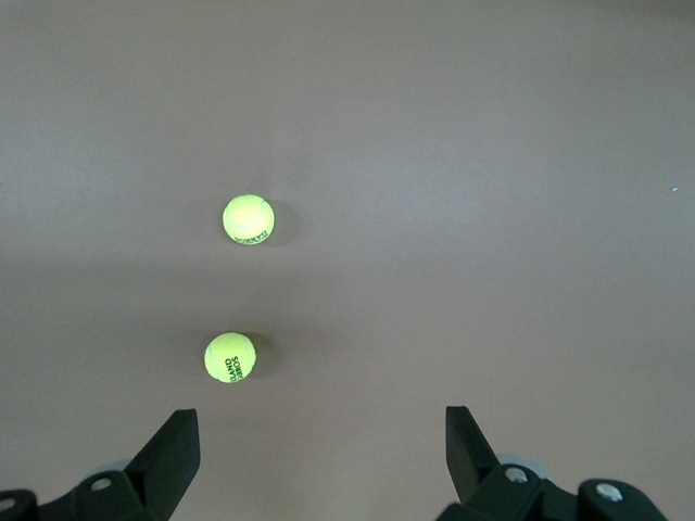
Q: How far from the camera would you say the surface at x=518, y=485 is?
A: Looking through the camera, the surface at x=518, y=485 is about 10.0 cm away.
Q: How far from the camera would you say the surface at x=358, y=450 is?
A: Looking through the camera, the surface at x=358, y=450 is about 63.1 cm away.
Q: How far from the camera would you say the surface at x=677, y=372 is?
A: Looking through the camera, the surface at x=677, y=372 is about 63.2 cm away.
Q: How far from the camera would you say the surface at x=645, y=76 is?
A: Looking through the camera, the surface at x=645, y=76 is about 59.5 cm away.
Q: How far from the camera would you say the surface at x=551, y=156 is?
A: Looking through the camera, the surface at x=551, y=156 is about 60.1 cm away.
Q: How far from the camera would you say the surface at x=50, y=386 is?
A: Looking through the camera, the surface at x=50, y=386 is about 61.1 cm away.
